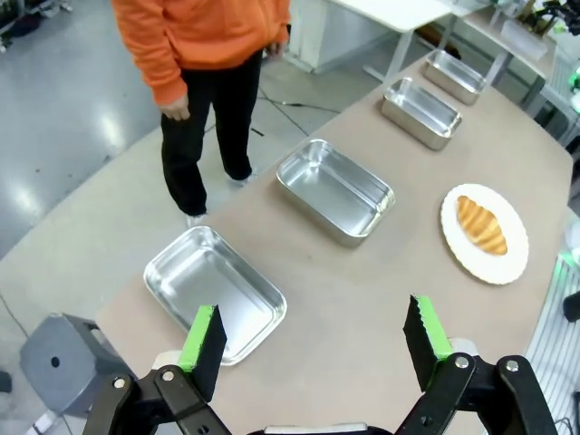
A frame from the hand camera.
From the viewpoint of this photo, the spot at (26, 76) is 197.2 cm away.
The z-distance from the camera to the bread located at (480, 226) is 54.2 cm.
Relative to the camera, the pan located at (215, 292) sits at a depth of 47.3 cm.
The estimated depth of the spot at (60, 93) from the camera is 187.9 cm.
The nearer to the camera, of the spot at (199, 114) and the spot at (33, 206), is the spot at (199, 114).
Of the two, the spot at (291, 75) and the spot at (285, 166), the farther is the spot at (291, 75).
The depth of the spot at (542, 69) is 113.4 cm.
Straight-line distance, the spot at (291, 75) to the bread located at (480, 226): 191.4 cm.
